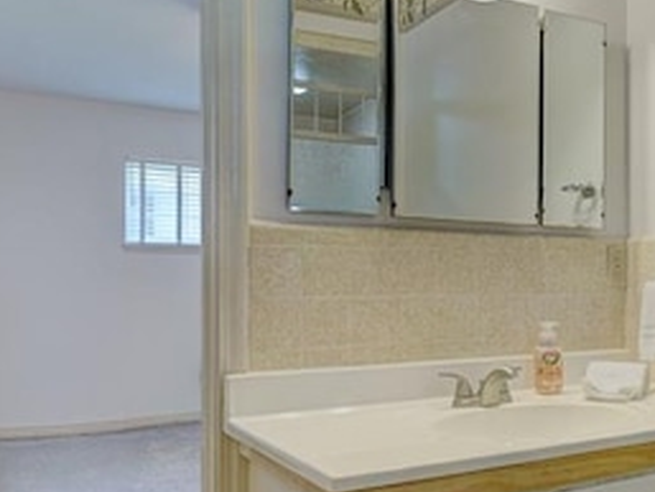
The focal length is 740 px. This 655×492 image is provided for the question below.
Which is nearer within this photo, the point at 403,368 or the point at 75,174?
the point at 403,368

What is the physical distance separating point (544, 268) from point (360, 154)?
573mm

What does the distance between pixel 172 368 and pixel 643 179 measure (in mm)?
4641

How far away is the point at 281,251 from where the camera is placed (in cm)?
162

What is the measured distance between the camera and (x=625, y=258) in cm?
193

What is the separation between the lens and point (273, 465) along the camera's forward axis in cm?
135

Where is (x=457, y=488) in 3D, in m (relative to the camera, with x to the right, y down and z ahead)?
(0.20, 0.37, 1.09)

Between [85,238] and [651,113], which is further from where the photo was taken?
[85,238]

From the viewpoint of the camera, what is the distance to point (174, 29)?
420 centimetres

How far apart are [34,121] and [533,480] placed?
533 cm

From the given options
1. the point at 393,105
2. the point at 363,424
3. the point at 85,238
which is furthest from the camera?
the point at 85,238

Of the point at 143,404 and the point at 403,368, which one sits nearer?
the point at 403,368

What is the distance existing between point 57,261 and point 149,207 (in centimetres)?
73

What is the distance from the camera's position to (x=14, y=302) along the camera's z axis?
5699 mm

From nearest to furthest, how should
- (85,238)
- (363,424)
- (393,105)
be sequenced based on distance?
(363,424) → (393,105) → (85,238)

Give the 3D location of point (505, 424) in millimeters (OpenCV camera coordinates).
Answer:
(385, 385, 1528)

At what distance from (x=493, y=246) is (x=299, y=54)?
633 mm

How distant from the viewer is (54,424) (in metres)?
5.69

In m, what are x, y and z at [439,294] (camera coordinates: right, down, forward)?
(0.27, 0.12, 1.75)

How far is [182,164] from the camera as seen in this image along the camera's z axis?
6.16m

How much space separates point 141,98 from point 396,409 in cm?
465

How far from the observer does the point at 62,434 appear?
5.65 m

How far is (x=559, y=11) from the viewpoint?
191 centimetres
